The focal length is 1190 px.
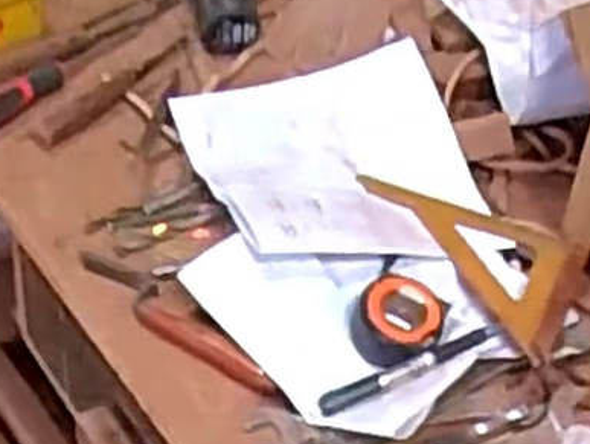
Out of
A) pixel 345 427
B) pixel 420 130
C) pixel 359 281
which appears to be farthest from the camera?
pixel 420 130

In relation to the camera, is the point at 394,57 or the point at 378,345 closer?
the point at 378,345

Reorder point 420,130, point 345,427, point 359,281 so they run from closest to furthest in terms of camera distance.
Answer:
point 345,427 < point 359,281 < point 420,130

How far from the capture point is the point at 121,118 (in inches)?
37.61

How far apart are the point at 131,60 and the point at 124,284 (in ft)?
0.810

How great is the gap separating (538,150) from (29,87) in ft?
1.356

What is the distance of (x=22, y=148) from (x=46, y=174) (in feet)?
0.106

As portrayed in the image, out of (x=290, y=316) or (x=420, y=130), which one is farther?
(x=420, y=130)

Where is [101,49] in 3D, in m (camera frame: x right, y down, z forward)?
(-0.164, -0.146, 1.005)

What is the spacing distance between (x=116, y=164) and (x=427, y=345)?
0.287m

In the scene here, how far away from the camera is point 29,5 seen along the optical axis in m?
0.999

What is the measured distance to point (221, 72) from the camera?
1.014 metres

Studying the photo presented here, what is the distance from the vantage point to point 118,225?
2.876ft

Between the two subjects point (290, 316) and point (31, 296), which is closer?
point (290, 316)

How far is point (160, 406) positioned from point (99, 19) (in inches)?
15.73

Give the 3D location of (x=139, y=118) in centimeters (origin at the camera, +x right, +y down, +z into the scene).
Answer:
(-12.6, -8.4, 95.8)

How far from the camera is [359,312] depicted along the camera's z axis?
0.804 m

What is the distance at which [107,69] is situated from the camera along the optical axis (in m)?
0.984

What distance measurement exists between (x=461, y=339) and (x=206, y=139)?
260 millimetres

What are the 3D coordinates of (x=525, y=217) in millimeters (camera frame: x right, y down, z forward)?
(176, -3, 912)

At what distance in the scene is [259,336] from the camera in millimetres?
785

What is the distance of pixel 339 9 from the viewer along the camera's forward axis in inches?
40.85

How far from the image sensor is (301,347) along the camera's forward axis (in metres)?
0.790
